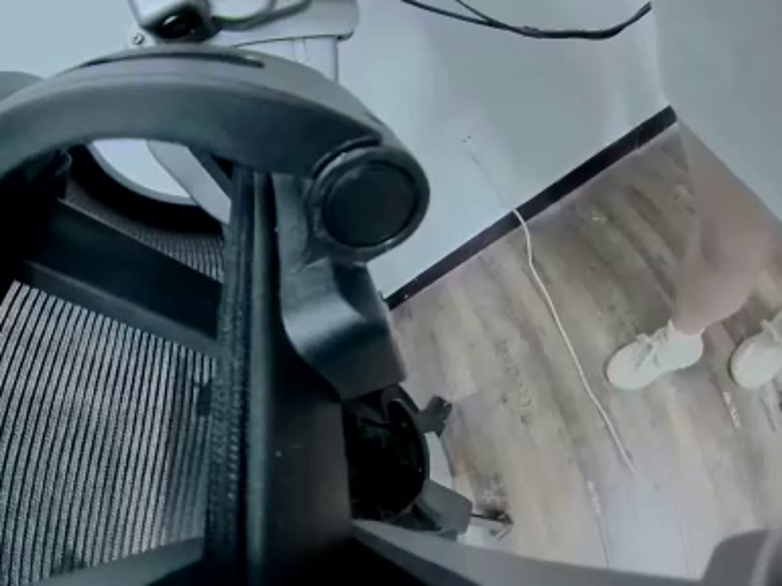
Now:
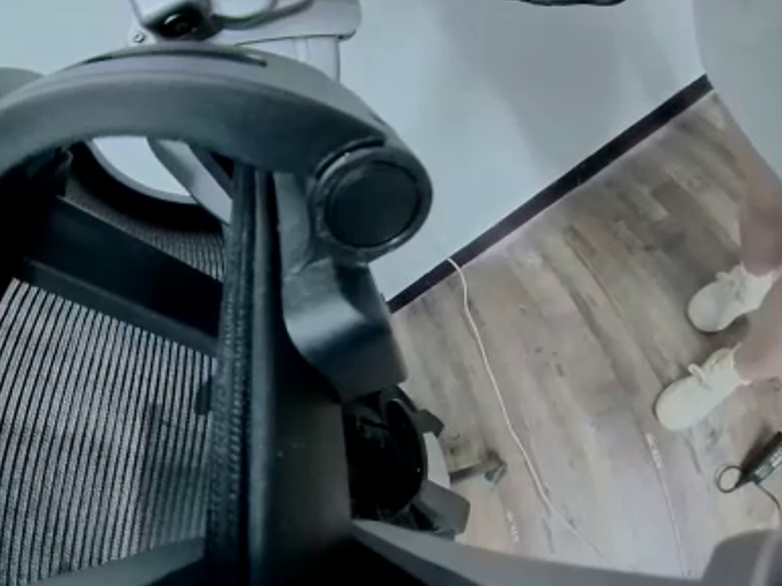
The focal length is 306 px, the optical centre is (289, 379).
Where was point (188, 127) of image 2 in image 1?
on the gripper
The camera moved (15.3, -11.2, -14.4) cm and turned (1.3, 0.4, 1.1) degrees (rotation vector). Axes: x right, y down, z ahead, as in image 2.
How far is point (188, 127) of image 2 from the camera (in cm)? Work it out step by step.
In image 1: it moves with the camera, so can't triangulate
Estimated depth ≈ 6.2 cm
